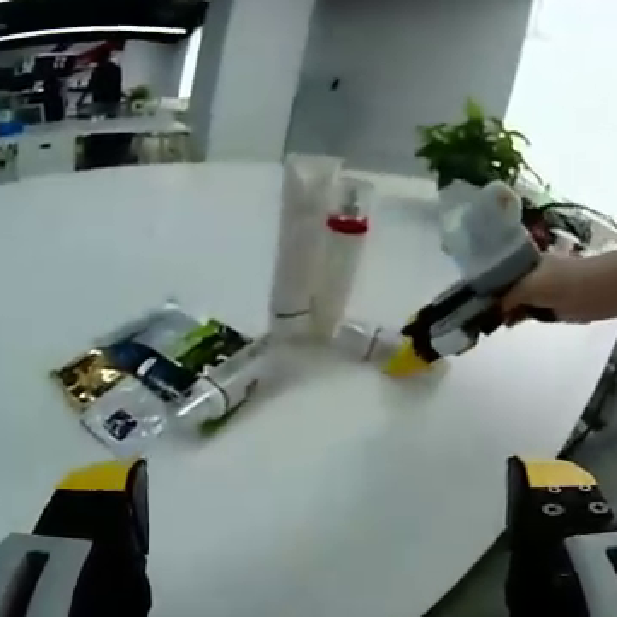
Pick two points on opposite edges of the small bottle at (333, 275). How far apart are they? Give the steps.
Actual span ≈ 17.0 cm
Edges: (317, 337), (360, 180)
Span in pixels = √((360 − 317)² + (337 − 180)²) = 163 px
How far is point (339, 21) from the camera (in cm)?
264.2
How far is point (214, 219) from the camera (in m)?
0.636
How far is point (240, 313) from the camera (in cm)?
39.9
